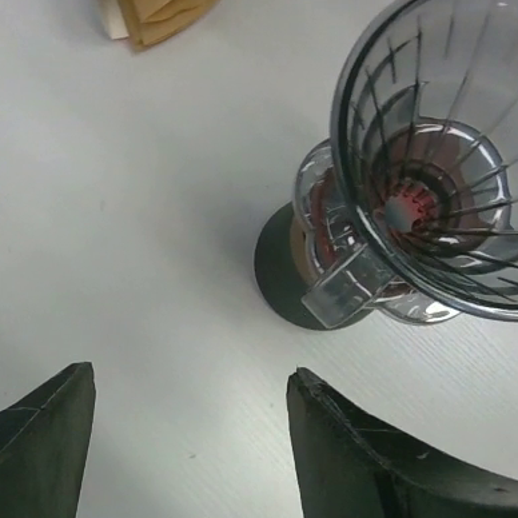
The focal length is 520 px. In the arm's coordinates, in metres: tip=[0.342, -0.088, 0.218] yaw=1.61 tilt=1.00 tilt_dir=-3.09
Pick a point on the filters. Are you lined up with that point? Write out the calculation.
Filters: pixel (158, 14)
Going straight down, the gripper lands at: (194, 382)
Error right in the image ≈ -0.024 m
Error up in the image ≈ 0.248 m
Image right, in the arm's axes = (cos(yaw), sin(yaw)) = (cos(1.61), sin(1.61)) = (-0.039, 0.999)
Image up, in the arm's axes = (-sin(yaw), cos(yaw)) = (-0.999, -0.039)
Move = error right × image right + error up × image up = -0.024 × (-0.039, 0.999) + 0.248 × (-0.999, -0.039) = (-0.247, -0.034) m
Goal = tip + move = (0.342, -0.088) + (-0.247, -0.034) = (0.095, -0.122) m
Distance to move = √((-0.247)² + (-0.034)²) = 0.249 m
Lined up (within 0.02 m)? 0.249 ≥ 0.02, so no
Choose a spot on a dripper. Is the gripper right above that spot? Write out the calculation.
Dripper: pixel (479, 154)
Going straight down, the gripper lands at: (194, 382)
Error right in the image ≈ 0.111 m
Error up in the image ≈ 0.086 m
Image right, in the arm's axes = (cos(yaw), sin(yaw)) = (cos(1.61), sin(1.61)) = (-0.039, 0.999)
Image up, in the arm's axes = (-sin(yaw), cos(yaw)) = (-0.999, -0.039)
Move = error right × image right + error up × image up = 0.111 × (-0.039, 0.999) + 0.086 × (-0.999, -0.039) = (-0.090, 0.108) m
Goal = tip + move = (0.342, -0.088) + (-0.090, 0.108) = (0.252, 0.020) m
Distance to move = √((-0.090)² + 0.108²) = 0.141 m
Lined up (within 0.02 m)? 0.141 ≥ 0.02, so no
